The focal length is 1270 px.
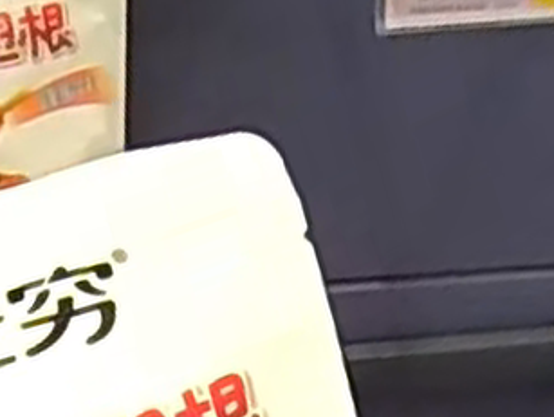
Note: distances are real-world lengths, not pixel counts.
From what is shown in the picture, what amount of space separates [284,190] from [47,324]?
0.066 metres

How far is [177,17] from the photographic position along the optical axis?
25.44 inches

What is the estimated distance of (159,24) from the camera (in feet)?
2.132

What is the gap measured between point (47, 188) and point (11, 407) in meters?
0.053

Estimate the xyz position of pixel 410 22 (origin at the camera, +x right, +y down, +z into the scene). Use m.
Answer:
(0.036, -0.050, 0.344)

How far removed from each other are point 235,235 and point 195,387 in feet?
0.124

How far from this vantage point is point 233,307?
0.977 ft

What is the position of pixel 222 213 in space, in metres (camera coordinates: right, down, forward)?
(-0.013, 0.001, 0.303)

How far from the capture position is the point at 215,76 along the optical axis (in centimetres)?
65.6

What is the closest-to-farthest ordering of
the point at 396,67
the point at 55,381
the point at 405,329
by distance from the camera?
the point at 55,381 → the point at 396,67 → the point at 405,329

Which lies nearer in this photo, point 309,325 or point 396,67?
point 309,325

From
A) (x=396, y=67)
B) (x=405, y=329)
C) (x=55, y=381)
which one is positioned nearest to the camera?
(x=55, y=381)

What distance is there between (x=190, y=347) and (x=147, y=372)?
0.47 inches

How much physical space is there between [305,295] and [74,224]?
5.7 cm

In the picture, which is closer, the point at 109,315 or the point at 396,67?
the point at 109,315

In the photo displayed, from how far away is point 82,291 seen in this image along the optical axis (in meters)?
0.288

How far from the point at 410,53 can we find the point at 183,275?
404 mm

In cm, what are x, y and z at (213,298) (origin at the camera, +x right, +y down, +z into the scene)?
(-1.5, 2.1, 29.6)

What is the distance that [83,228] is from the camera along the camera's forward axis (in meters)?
0.295

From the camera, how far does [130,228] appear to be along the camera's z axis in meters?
0.297

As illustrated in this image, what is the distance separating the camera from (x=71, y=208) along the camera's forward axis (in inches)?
11.73

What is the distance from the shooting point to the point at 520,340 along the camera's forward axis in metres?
0.757
